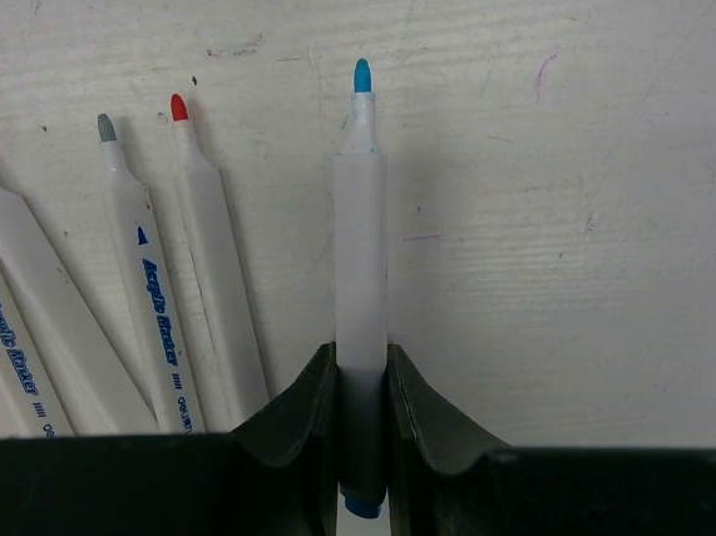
line length point x=680, y=247 to point x=622, y=288 (mm):
19
depth reading for point x=577, y=119 (mm):
132
depth to point x=460, y=233 (mm):
141
range to point x=286, y=175 (mm):
140
